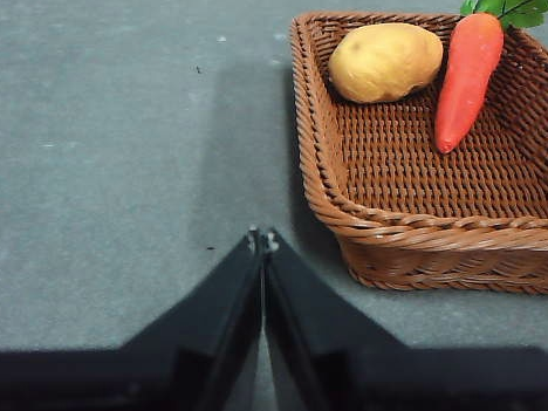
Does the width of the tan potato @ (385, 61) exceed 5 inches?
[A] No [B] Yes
[A]
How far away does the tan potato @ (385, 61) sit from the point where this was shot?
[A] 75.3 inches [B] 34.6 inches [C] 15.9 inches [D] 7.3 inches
[C]
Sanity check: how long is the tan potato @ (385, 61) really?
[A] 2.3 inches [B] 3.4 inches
[B]
